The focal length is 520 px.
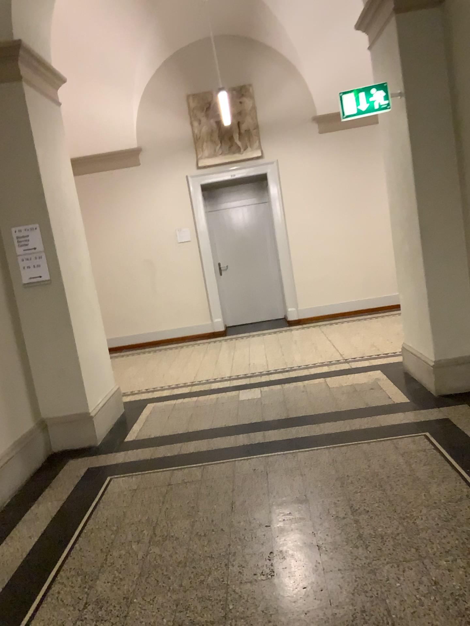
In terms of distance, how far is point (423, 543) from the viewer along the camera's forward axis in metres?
2.21

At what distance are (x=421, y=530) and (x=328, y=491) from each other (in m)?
0.55

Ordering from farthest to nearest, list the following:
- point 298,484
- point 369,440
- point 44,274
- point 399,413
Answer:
point 44,274 > point 399,413 > point 369,440 > point 298,484

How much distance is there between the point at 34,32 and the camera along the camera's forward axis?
404 centimetres

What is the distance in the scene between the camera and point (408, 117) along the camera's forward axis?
3807 mm

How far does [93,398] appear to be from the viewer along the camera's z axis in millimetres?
4258

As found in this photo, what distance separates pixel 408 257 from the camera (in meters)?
4.15

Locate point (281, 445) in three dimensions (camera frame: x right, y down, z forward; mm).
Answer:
(314, 918, 3443)

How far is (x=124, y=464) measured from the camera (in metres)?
3.48

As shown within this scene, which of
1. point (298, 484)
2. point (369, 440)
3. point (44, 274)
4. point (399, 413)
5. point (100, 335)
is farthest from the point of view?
point (100, 335)

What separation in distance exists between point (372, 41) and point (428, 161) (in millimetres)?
1343

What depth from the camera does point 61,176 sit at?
13.7 feet

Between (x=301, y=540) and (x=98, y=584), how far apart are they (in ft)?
2.98

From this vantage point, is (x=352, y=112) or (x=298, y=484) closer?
(x=298, y=484)

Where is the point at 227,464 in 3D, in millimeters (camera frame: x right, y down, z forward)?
(-39, 993, 3264)

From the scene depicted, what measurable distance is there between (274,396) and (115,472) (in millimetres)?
1576

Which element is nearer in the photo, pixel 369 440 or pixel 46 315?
pixel 369 440

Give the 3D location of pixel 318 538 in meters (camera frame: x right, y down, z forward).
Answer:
(0.38, 1.04, 2.34)

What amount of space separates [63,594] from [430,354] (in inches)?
112

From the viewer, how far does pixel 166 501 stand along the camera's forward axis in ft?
9.50

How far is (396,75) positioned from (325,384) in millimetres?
2520

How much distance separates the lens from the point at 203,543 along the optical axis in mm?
2445
